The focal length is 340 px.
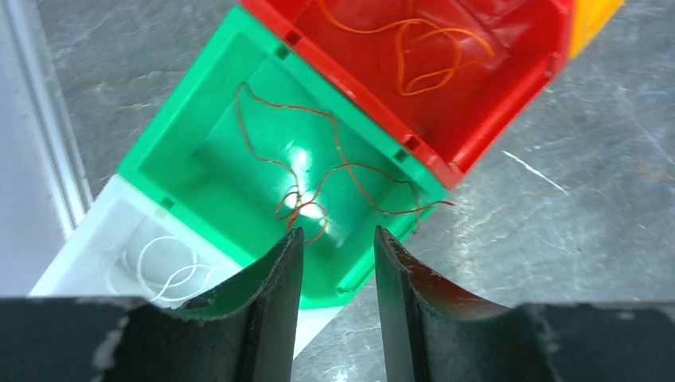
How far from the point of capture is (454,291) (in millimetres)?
82

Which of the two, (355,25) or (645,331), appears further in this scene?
(355,25)

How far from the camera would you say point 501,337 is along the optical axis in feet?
0.13

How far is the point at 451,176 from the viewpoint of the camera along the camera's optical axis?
0.770 feet

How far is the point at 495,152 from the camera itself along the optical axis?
0.921 feet

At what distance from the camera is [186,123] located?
0.22m

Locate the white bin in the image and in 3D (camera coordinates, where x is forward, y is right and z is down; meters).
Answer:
(103, 231), at (0.219, -0.154, 0.026)

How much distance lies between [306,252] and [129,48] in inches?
8.25

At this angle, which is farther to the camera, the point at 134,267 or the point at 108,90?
the point at 134,267

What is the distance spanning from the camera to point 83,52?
0.26 meters

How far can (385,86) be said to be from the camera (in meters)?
0.27

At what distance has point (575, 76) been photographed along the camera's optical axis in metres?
0.27

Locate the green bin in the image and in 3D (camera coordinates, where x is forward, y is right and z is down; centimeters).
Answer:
[199,179], at (24.7, -10.4, -0.8)

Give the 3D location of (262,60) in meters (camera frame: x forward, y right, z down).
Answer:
(0.259, -0.061, -0.099)

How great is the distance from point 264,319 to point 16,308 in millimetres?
45

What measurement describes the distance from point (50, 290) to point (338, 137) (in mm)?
221

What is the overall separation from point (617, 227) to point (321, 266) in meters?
0.26

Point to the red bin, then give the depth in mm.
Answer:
(509, 95), 226 mm

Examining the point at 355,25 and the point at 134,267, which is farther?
the point at 134,267

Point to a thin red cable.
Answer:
[298,207]

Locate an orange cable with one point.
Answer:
(434, 33)

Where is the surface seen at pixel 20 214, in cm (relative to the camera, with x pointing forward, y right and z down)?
(30.1, -28.6, 2.1)

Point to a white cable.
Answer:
[162, 267]
